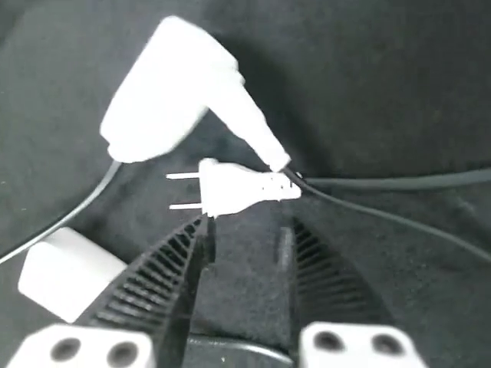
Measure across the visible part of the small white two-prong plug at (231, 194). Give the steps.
Real size ≈ 2.1 cm
Edges: (228, 214), (238, 164)
Size in the image = sqrt((238 - 228)^2 + (214 - 164)^2) = 51 px
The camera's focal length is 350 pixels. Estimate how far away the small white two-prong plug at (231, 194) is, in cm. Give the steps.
Distance = focal length * real size / size in the image = 350 * 2.1 / 51 = 14.4 cm
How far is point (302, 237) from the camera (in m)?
0.12
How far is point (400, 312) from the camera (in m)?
0.14
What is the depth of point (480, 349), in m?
0.14
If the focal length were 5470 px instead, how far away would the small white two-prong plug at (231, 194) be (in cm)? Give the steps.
Distance = focal length * real size / size in the image = 5470 * 2.1 / 51 = 225.2 cm
